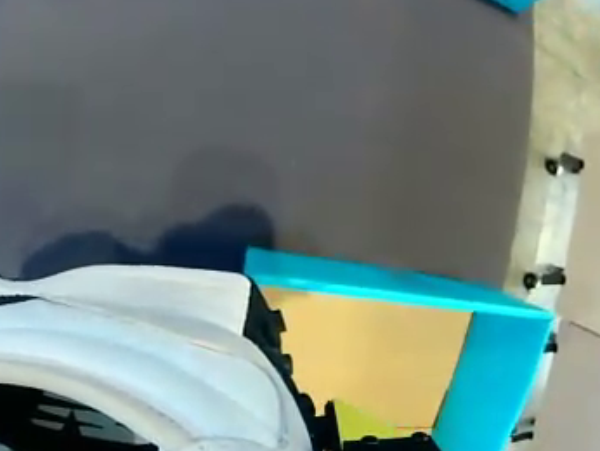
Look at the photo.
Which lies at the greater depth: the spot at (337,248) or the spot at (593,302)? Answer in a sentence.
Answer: Between the spot at (337,248) and the spot at (593,302), the more distant from the lens is the spot at (593,302).
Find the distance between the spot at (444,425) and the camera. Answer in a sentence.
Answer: From the viewpoint of this photo, the spot at (444,425) is 41.8 centimeters away.
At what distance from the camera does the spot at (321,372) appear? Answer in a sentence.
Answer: The distance from the camera to the spot at (321,372) is 40.6 centimeters.
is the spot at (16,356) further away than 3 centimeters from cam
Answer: yes
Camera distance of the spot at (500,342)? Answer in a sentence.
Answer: The spot at (500,342) lies at roughly 36.3 centimeters from the camera.
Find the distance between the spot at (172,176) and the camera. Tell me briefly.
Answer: The spot at (172,176) is at a depth of 36.7 centimeters.
